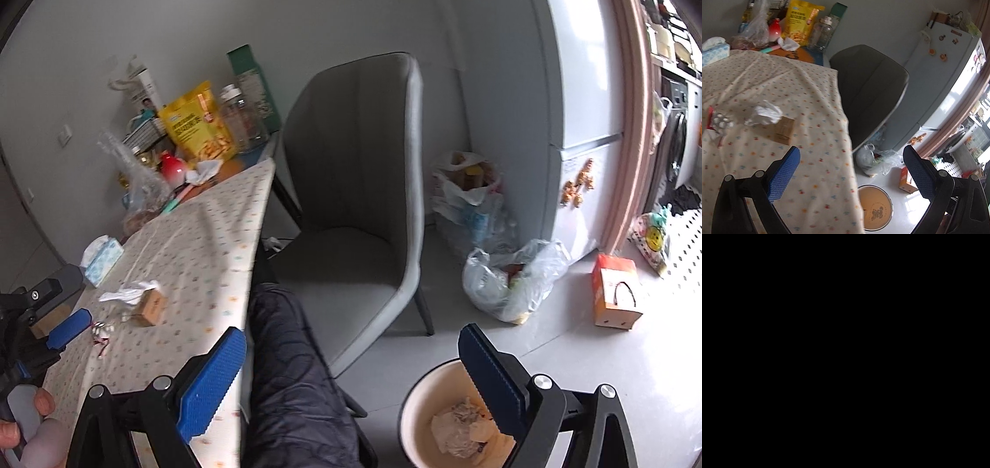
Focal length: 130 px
Point (869, 198) appears at a camera distance of 61.2 cm.
The fridge at (952, 81) sits 64.4 cm from the camera.
The camera is separated from the crumpled white tissue at (765, 113) by 18.3 cm.
